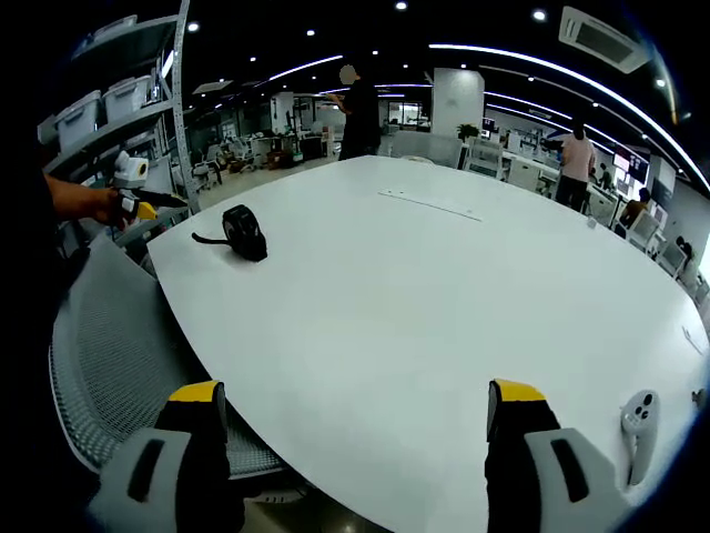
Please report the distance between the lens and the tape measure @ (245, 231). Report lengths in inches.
About 14 inches

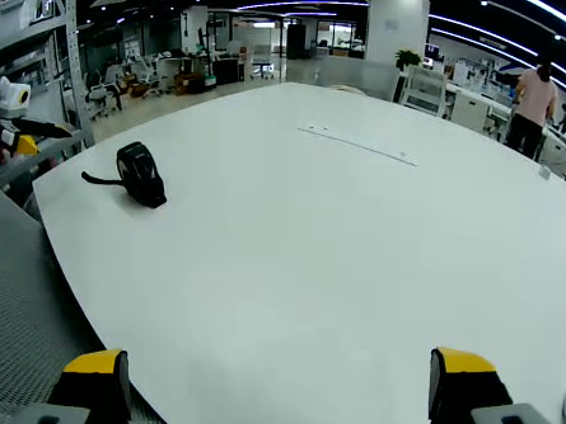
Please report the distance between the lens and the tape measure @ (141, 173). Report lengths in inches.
About 14 inches

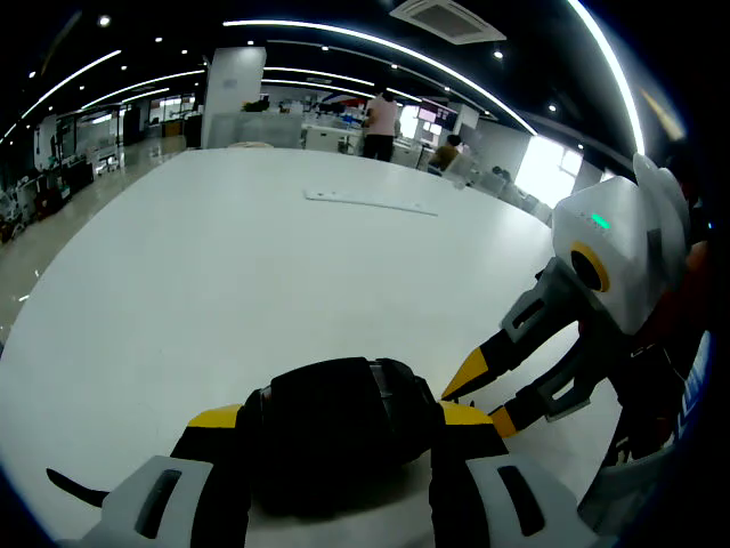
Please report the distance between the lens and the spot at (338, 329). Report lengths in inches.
About 8 inches

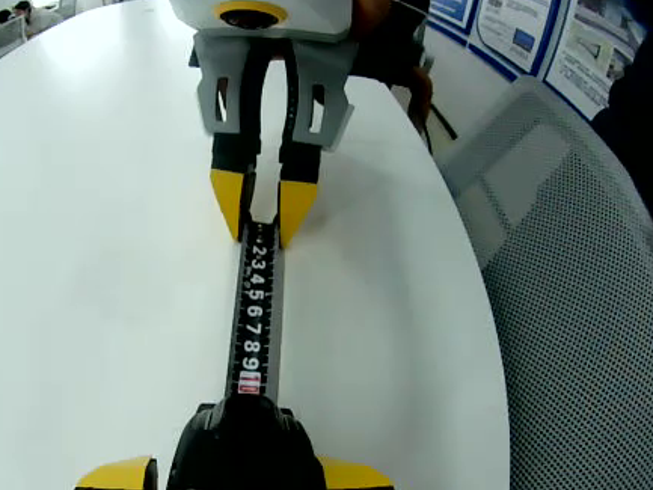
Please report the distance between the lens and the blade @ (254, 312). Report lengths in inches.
About 7 inches

